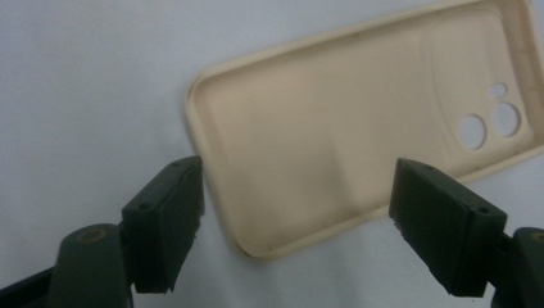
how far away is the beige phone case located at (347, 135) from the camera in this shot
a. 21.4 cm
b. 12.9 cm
b.
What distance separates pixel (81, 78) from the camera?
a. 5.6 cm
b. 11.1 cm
b.
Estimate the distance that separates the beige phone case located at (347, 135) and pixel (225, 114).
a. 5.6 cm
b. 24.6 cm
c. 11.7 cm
a.
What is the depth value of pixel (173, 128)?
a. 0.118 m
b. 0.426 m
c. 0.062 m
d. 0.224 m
a.
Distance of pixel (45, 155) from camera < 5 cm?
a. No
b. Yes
a.
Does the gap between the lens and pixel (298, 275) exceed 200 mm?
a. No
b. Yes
a.
